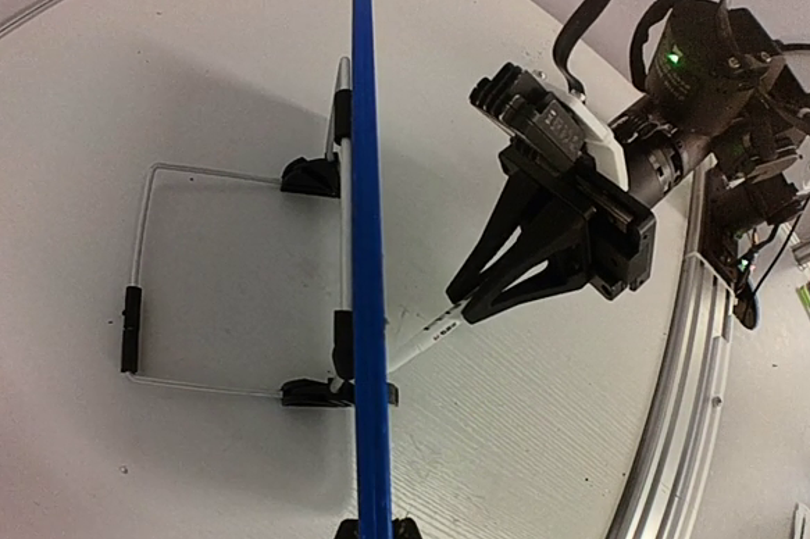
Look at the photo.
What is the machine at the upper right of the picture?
A black robot arm
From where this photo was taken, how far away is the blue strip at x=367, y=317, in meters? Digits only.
0.09
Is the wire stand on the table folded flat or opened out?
Opened out
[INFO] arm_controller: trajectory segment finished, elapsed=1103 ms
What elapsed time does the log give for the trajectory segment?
The log gives an elapsed time of 1103 ms.
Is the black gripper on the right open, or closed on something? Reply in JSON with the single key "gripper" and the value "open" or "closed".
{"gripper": "closed"}
